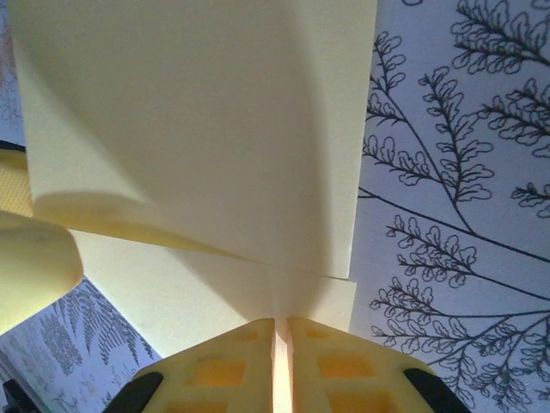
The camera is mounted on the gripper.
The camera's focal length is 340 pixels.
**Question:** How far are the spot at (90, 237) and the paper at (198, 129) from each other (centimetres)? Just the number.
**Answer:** 5.3

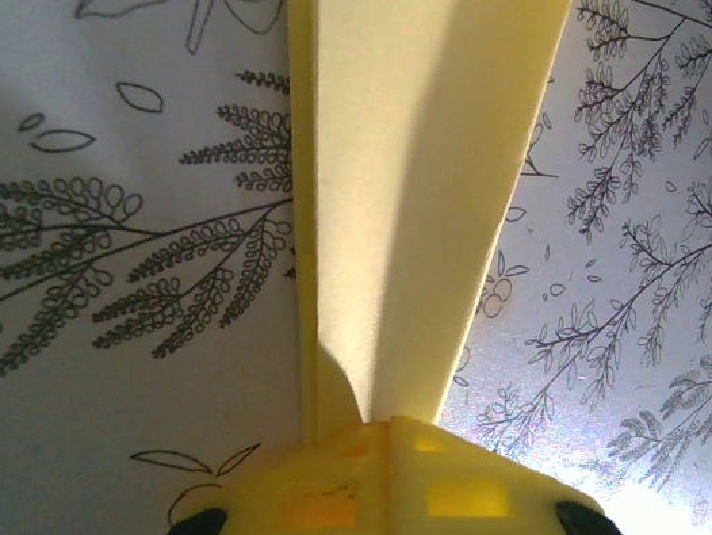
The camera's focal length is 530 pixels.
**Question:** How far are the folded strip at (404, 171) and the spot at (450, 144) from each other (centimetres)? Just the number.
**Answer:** 1.1

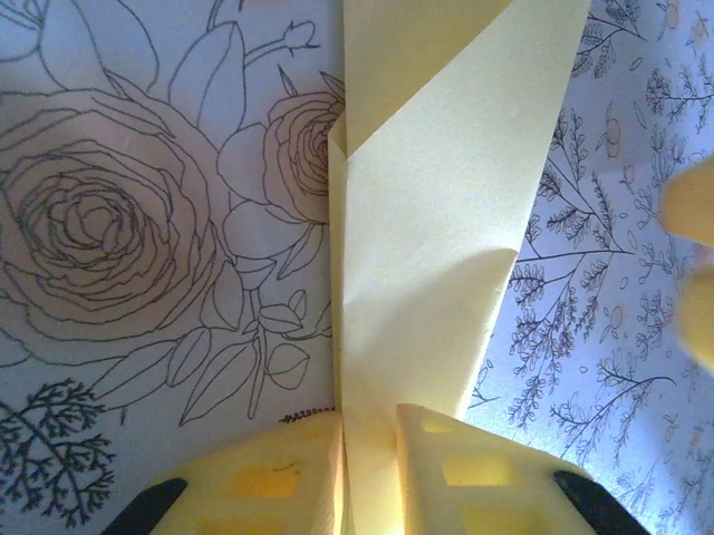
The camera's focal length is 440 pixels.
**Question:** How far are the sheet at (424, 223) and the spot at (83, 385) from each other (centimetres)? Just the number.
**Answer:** 6.6

